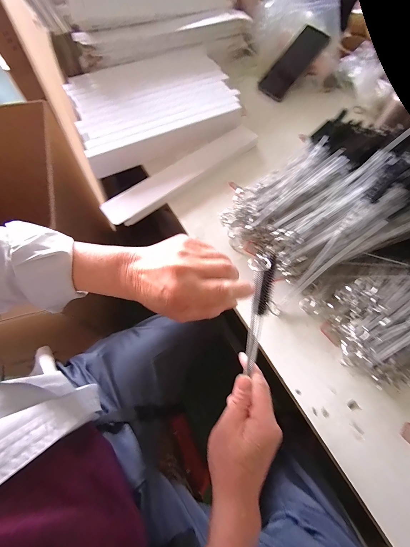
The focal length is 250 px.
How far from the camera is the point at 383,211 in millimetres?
369

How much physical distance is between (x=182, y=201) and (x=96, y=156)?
0.166 m

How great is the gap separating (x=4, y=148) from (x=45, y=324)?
0.609 m

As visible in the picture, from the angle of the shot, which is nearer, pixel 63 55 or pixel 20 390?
pixel 20 390

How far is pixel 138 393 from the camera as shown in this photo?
42.1 cm

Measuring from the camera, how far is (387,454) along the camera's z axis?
0.317 meters

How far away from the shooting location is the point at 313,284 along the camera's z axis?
0.388 metres

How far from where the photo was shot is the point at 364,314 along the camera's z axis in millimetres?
353

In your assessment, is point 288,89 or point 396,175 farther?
point 288,89

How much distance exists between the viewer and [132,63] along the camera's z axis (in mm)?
518

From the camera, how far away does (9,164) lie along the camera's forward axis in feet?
2.580

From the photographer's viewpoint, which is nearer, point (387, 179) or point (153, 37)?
point (387, 179)

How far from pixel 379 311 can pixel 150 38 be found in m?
0.678

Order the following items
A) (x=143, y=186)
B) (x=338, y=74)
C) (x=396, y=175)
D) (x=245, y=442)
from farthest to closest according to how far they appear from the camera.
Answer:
(x=338, y=74) → (x=143, y=186) → (x=396, y=175) → (x=245, y=442)

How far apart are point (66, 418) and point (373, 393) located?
384 mm

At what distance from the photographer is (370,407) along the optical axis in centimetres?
33.7

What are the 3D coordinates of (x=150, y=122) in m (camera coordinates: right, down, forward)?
(-0.101, -0.282, 0.460)

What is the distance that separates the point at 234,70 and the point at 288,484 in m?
0.915

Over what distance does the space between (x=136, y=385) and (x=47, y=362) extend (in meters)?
0.165

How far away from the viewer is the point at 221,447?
262mm

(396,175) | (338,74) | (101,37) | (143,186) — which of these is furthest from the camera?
(338,74)

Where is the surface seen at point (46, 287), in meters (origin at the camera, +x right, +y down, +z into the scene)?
(-0.180, 0.016, 0.281)

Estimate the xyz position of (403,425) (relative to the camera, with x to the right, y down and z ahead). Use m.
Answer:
(0.267, 0.205, 0.332)
